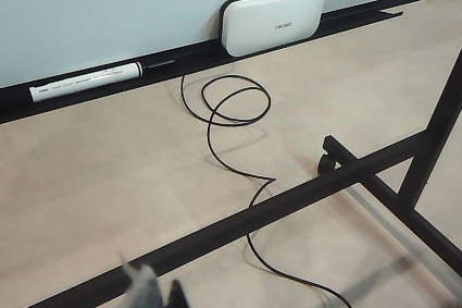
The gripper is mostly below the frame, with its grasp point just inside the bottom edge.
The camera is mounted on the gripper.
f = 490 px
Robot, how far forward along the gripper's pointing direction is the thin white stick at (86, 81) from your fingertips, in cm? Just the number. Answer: 35.5
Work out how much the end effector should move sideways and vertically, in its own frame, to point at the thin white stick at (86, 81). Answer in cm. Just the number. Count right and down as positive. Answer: [-11.2, 13.3]
